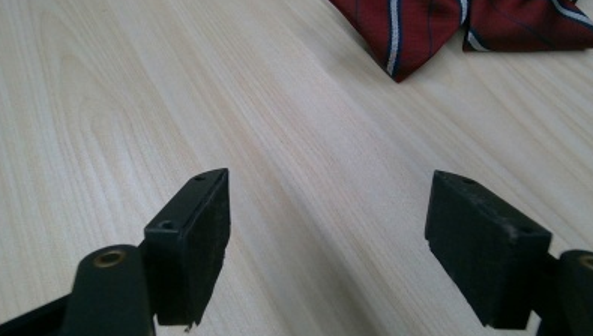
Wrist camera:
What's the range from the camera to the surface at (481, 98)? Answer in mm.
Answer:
Approximately 166 mm.
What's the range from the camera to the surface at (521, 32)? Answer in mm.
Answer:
Approximately 167 mm.
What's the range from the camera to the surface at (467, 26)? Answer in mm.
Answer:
Approximately 171 mm.
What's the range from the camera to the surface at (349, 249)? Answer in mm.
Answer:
Approximately 142 mm.
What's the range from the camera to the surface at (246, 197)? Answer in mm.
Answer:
Approximately 153 mm.
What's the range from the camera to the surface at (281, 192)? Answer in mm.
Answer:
Approximately 153 mm.
